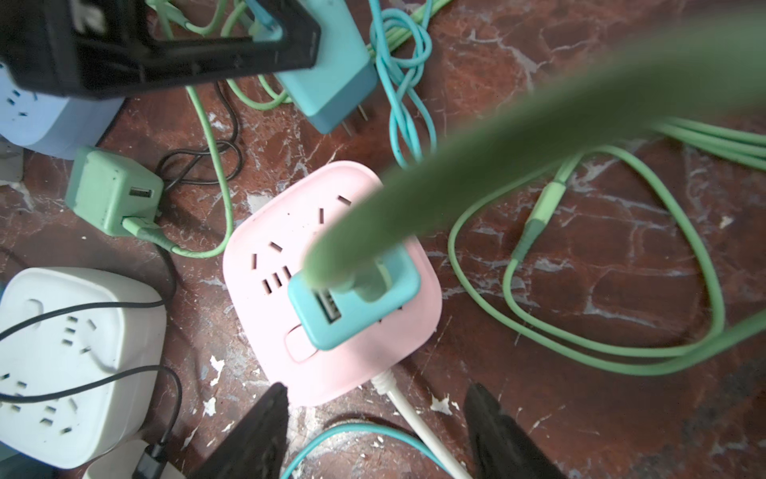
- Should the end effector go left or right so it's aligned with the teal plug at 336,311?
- left
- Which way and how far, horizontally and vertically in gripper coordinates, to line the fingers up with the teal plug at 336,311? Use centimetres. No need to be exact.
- 1 centimetre left, 3 centimetres up
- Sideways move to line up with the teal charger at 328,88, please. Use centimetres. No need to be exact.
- 2 centimetres left
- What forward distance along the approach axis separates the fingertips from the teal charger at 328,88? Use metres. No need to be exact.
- ~0.08 metres
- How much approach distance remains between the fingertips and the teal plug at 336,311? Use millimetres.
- ~7 millimetres
